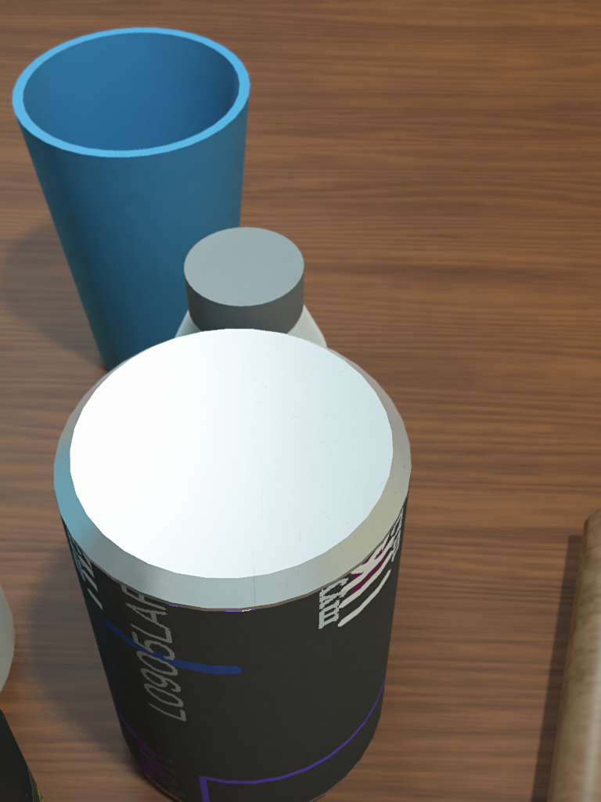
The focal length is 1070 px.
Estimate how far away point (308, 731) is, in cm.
24.4
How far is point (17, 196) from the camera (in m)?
0.452
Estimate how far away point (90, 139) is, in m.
0.354
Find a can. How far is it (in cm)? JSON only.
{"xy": [239, 558], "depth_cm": 20.0}
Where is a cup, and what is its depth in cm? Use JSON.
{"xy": [137, 193], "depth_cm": 30.4}
